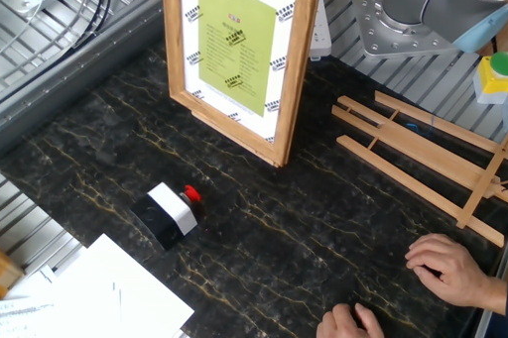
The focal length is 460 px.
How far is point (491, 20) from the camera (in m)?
0.84
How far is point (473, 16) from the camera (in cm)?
85.5
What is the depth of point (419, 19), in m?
0.94
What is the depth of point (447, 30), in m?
0.90
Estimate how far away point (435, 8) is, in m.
0.90
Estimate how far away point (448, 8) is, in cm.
87.8
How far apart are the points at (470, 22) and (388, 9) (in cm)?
19.8
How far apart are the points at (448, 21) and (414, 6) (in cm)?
8.3
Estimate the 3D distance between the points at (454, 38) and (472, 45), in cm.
3.8
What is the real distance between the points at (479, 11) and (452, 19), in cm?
5.1
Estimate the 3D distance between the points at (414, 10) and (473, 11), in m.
0.13
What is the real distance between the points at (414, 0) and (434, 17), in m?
0.06
